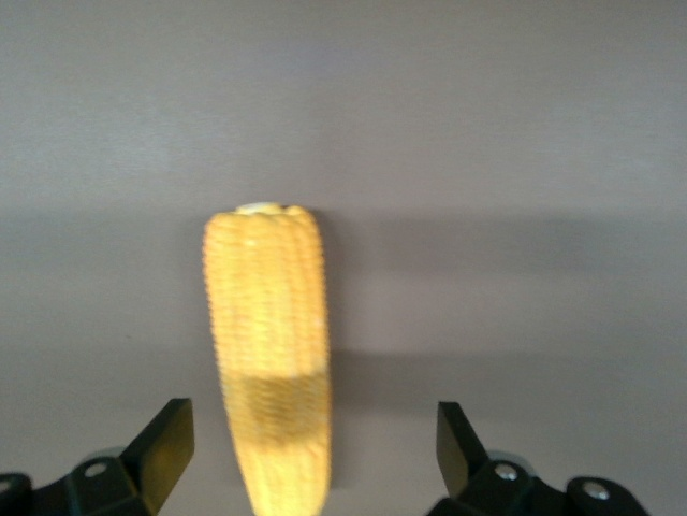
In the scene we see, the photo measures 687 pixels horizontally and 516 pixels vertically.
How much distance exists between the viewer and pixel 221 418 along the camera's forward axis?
0.752 feet

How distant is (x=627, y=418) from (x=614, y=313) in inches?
2.34

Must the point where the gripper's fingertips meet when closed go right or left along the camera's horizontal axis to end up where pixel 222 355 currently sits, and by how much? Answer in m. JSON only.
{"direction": "left", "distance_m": 0.043}

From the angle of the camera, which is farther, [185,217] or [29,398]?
[29,398]

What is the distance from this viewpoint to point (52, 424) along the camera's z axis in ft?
0.77

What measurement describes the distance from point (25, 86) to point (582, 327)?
0.994 feet

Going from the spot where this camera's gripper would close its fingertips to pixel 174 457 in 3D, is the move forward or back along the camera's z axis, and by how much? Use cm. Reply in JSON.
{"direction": "back", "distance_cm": 3.0}

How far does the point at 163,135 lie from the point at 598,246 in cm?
22.1

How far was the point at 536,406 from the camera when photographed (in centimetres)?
21.9

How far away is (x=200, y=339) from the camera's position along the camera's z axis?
22.1 cm

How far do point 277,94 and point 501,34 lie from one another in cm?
10.7

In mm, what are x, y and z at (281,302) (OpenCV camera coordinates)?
(-26, 17, 169)

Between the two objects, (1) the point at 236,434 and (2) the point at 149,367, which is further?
(2) the point at 149,367

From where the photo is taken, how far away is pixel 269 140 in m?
0.20

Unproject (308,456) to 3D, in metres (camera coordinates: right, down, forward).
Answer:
(-0.017, 0.090, 0.189)

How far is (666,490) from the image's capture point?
224 mm

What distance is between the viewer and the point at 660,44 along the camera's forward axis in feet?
0.61

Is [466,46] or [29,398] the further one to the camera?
[29,398]

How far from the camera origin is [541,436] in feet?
0.73

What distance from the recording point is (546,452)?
22.4cm

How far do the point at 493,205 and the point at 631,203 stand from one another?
0.218 ft

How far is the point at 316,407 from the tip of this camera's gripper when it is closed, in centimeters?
2.4

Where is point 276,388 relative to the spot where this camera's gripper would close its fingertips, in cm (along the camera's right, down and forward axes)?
(-1.9, -0.5, 1.2)

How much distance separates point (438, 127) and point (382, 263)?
71mm

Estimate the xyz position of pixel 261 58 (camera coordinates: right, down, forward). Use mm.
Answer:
(-40, -95, 195)
